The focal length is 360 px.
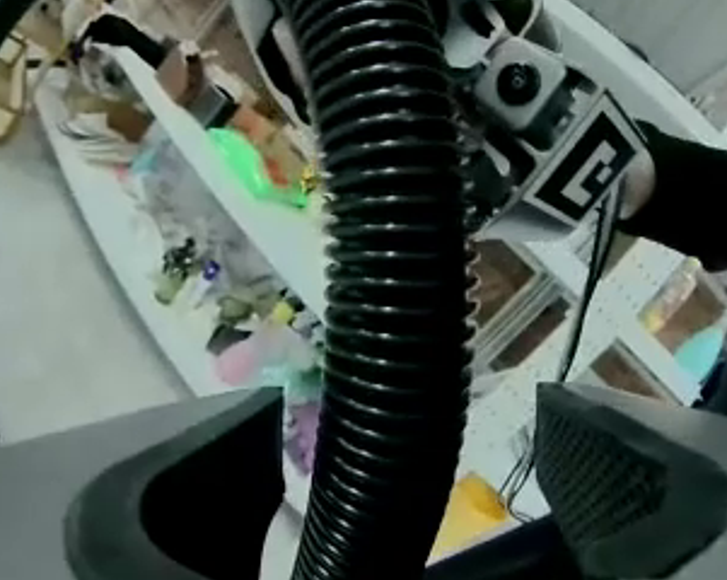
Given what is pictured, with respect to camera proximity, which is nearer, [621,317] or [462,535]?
[621,317]

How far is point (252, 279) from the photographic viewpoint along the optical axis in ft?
4.887

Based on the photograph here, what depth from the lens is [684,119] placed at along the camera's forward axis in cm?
53.4

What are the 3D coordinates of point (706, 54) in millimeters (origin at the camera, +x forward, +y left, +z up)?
(694, -1081, 698)

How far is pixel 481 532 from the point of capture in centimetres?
82.6

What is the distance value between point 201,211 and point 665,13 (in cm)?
180.9

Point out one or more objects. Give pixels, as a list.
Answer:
- hose (385, 177)

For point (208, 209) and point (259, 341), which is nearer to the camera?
point (259, 341)

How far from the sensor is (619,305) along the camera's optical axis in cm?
64.5

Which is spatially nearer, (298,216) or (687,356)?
(687,356)

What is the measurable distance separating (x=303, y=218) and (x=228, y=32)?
1313mm

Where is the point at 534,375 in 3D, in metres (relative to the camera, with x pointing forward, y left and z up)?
(0.707, -0.344, -0.186)

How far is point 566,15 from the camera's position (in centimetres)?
56.6

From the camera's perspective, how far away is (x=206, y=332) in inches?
41.40

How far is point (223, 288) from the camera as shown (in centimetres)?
109.6

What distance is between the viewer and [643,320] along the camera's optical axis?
0.670 m

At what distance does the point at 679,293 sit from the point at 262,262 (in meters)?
1.412

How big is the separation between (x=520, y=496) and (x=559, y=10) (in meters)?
1.107
